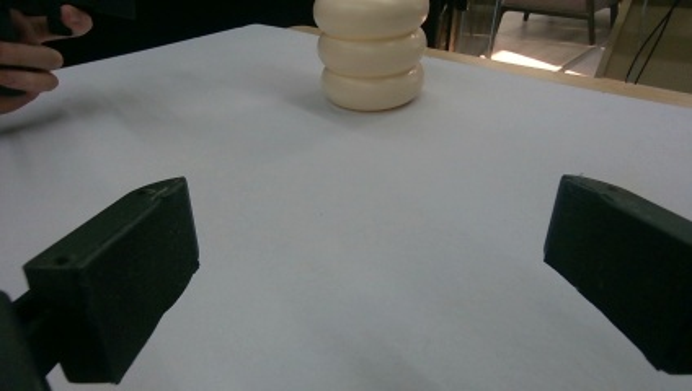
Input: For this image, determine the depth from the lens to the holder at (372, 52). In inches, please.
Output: 12
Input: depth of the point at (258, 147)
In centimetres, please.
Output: 30
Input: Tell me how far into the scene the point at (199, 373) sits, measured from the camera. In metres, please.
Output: 0.15
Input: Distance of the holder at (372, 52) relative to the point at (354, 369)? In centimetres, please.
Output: 25
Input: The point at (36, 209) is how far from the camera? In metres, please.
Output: 0.25
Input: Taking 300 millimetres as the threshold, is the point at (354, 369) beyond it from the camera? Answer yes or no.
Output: No
